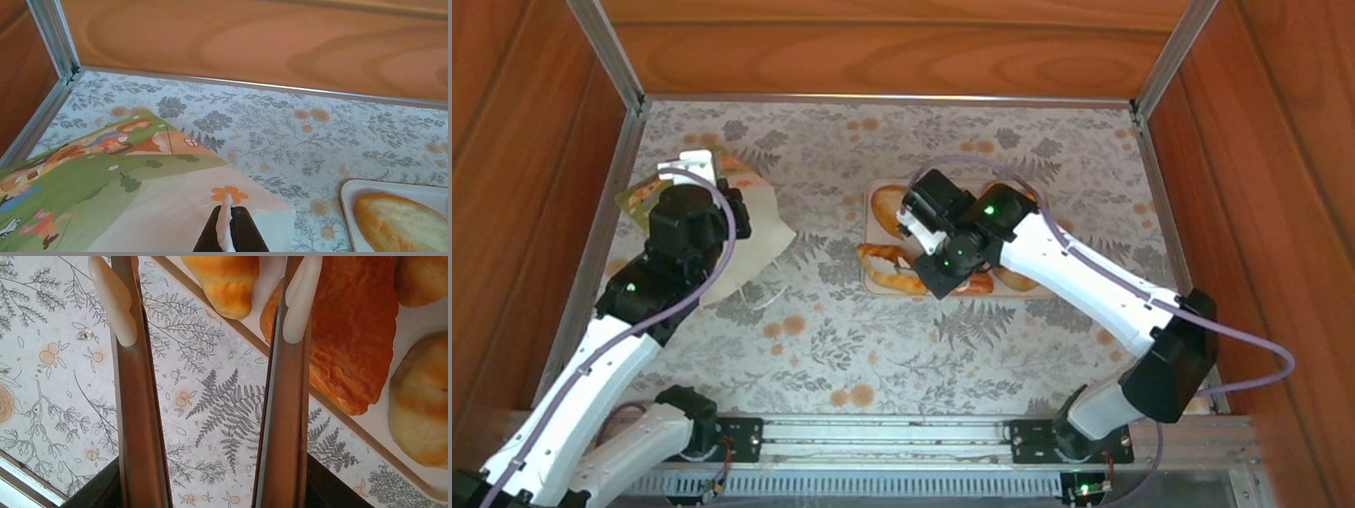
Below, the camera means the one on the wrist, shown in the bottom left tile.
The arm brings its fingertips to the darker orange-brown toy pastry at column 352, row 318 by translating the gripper 9.4 centimeters right, 0.5 centimeters up and 12.3 centimeters forward.
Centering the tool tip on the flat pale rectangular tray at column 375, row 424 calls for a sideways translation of 14.3 centimeters right.
